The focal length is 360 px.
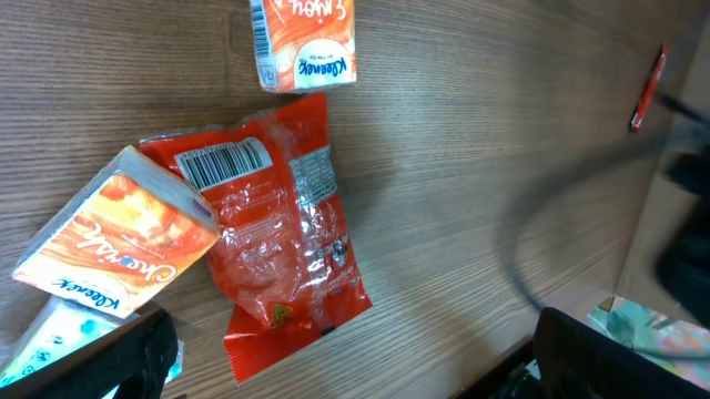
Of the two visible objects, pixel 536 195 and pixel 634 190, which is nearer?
pixel 536 195

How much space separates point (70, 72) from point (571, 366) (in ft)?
0.704

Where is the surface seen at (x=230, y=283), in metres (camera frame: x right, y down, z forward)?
(-0.071, 0.047, 0.204)

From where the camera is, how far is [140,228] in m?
0.154

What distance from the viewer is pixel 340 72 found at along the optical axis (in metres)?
0.201

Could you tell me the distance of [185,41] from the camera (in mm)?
183

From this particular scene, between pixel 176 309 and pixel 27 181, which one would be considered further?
pixel 176 309

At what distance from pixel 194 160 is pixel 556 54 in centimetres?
40.8

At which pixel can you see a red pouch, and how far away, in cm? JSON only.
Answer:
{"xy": [277, 232], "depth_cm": 20.3}

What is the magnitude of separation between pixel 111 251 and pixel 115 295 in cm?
2.6

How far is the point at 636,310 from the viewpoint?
935mm

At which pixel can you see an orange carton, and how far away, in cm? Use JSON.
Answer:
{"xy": [305, 40], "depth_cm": 19.0}

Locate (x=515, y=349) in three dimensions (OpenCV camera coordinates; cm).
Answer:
(26.2, 24.5, 58.7)

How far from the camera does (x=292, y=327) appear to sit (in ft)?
0.773

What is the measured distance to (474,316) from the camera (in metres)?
0.463

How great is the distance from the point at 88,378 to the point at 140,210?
0.098 m

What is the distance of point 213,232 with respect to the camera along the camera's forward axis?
0.551 feet

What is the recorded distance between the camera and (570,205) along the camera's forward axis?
55.2cm

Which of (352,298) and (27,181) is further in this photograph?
(352,298)
